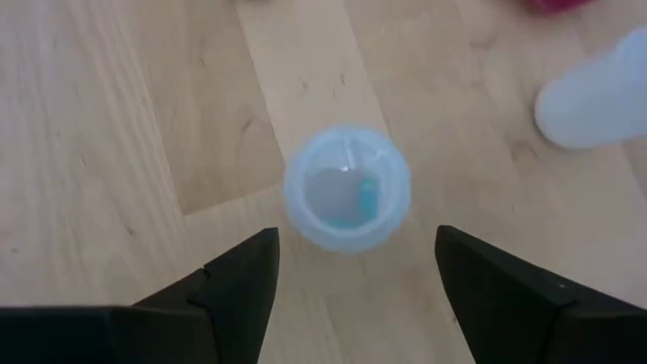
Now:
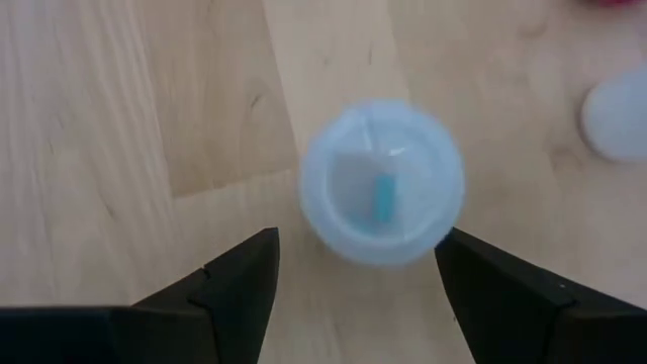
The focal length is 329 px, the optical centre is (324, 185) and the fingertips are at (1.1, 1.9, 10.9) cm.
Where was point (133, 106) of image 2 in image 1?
[143, 141]
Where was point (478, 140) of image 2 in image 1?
[444, 142]
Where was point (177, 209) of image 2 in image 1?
[187, 225]
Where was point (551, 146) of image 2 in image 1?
[510, 141]
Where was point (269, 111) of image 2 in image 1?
[258, 134]
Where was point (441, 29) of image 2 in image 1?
[403, 48]
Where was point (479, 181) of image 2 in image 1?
[449, 179]
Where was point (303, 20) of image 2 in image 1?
[283, 53]
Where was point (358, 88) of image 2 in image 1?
[335, 106]
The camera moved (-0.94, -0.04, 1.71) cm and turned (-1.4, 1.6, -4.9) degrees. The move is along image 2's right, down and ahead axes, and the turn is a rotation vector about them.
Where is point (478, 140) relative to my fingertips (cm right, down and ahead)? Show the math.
In image 1: (444, 142)
Lens distortion: small
Without the rotation = (444, 142) rotated by (1.4, -1.6, 4.9) degrees = (438, 144)
Shift in x = 438 - 478 = -40 px
Pixels from centre = 438 - 324 = 114 px
Depth = (focal length * move right - pixels from centre * move ahead) / shift = (329 * (-0.94) - 114 * 1.71) / (-40) = (-309.26 - 194.94) / (-40) = -504.2 / (-40) = 12.6 cm
Right of the camera = (x - centre x) * depth / focal length = (478 - 324) * 12.6 / 329 = 5.9 cm
Down from the camera = (y - centre y) * depth / focal length = (140 - 185) * 12.6 / 329 = -1.7 cm
From the fingertips = (right, down, depth) - fingertips = (5.9, -1.7, 12.6) - (1.1, 1.9, 10.9) = (4.8, -3.6, 1.7) cm
Between the fingers? no
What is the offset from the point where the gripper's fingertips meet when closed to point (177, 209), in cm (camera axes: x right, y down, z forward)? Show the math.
In image 1: (187, 225)
Lens distortion: small
Without the rotation = (187, 225) rotated by (1.4, -1.6, 4.9) degrees = (174, 205)
Shift in y = 205 - 209 = -4 px, too small to triangulate
Depth: about 11.7 cm
Right of the camera = (x - centre x) * depth / focal length = (177 - 324) * 11.7 / 329 = -5.2 cm
Down from the camera = (y - centre y) * depth / focal length = (209 - 185) * 11.7 / 329 = 0.9 cm
From the fingertips = (right, down, depth) - fingertips = (-5.2, 0.9, 11.7) - (1.1, 1.9, 10.9) = (-6.3, -1.0, 0.8) cm
Between the fingers? no
